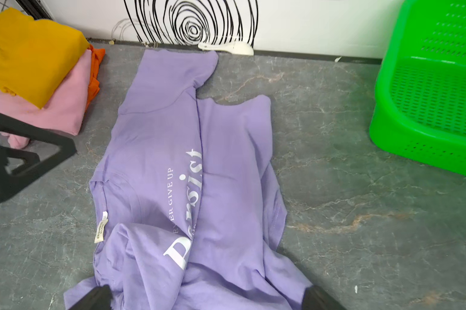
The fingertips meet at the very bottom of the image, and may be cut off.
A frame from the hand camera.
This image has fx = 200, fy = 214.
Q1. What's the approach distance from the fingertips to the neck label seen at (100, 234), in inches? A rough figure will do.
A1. Approximately 8 inches.

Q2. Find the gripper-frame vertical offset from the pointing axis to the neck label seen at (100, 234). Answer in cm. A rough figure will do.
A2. It's 15 centimetres down.

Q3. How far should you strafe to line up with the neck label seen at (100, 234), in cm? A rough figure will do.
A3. Around 18 centimetres to the left.

